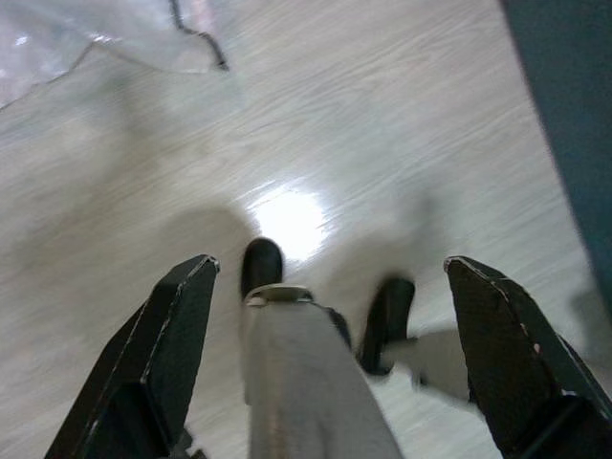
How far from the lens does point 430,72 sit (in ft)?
2.104

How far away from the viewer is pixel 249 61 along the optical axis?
59.3cm

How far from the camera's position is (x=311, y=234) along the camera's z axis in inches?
25.46

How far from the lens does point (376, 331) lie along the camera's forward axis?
0.650 m

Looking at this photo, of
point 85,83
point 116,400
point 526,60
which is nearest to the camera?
point 116,400

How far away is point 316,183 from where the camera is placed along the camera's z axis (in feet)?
2.106

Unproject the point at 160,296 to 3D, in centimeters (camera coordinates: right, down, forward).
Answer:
(-3.2, 1.4, 8.2)

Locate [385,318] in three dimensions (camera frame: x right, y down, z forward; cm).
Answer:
(12.6, 14.8, 64.3)

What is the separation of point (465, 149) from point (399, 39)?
213mm

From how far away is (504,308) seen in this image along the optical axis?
0.082 meters

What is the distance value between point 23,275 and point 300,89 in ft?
1.667

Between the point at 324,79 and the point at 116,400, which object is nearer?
the point at 116,400

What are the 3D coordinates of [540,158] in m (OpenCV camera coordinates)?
(0.414, -0.128, 0.692)

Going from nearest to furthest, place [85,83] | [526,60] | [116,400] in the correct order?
[116,400] → [85,83] → [526,60]

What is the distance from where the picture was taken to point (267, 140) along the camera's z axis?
619mm

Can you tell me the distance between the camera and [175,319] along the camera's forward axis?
0.261 feet

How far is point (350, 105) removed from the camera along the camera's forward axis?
626 millimetres

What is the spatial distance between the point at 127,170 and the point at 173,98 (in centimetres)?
12.8

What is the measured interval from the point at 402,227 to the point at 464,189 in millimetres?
126

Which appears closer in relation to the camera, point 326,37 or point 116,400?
point 116,400

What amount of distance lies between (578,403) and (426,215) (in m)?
0.639

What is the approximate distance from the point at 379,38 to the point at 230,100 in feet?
0.843

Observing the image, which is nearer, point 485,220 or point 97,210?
point 97,210
